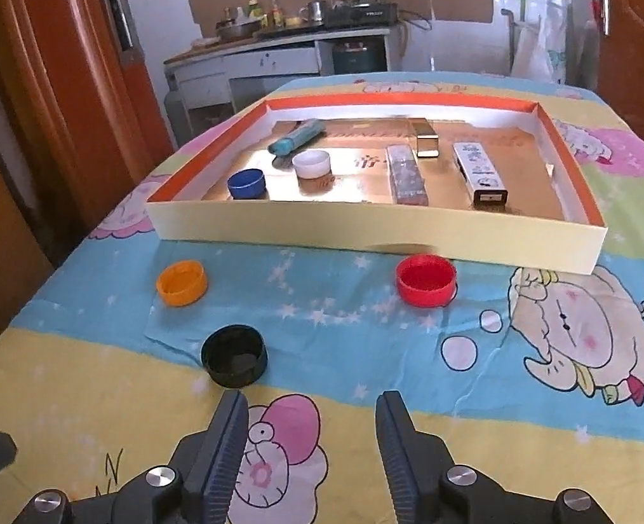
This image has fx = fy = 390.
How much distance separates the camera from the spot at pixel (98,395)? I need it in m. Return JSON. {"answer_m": 0.172}
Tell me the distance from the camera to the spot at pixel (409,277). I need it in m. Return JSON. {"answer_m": 0.203}
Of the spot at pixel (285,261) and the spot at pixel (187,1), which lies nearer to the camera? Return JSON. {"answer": "spot at pixel (285,261)"}
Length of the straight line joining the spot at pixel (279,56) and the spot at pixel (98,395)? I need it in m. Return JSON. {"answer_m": 1.857}
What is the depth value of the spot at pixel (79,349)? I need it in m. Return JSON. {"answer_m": 0.199}
